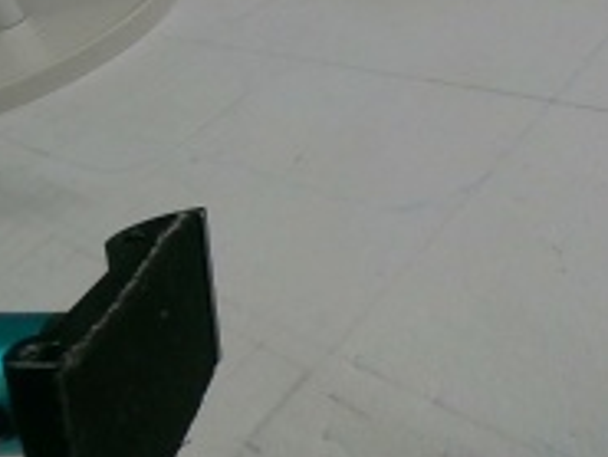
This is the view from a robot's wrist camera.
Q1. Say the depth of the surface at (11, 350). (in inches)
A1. 2.9

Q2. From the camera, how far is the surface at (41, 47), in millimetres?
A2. 418

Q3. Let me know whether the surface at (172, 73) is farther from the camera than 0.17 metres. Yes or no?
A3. yes

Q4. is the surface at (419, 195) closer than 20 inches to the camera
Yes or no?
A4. yes

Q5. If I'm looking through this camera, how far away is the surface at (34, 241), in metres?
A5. 0.282

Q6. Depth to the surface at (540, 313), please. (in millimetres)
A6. 175

